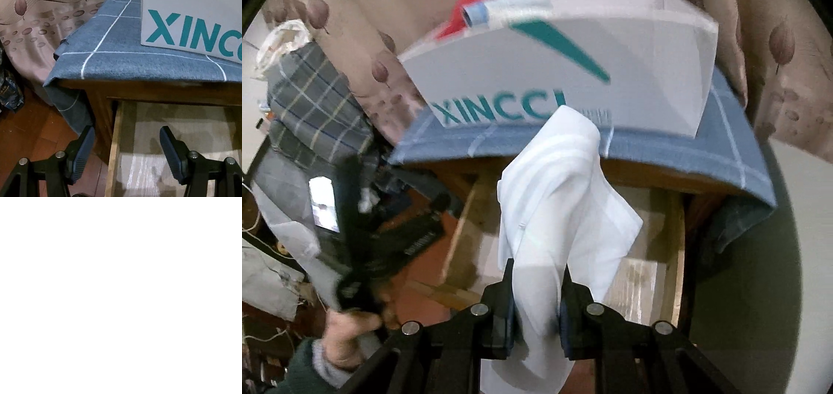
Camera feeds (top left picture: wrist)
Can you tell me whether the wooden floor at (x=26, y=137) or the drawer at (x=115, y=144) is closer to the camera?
drawer

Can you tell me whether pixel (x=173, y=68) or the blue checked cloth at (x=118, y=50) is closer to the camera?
pixel (x=173, y=68)

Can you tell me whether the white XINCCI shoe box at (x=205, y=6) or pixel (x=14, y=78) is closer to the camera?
white XINCCI shoe box at (x=205, y=6)

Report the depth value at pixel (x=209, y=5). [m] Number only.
0.08

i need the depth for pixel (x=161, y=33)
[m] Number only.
0.12

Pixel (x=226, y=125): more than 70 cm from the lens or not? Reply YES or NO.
NO.

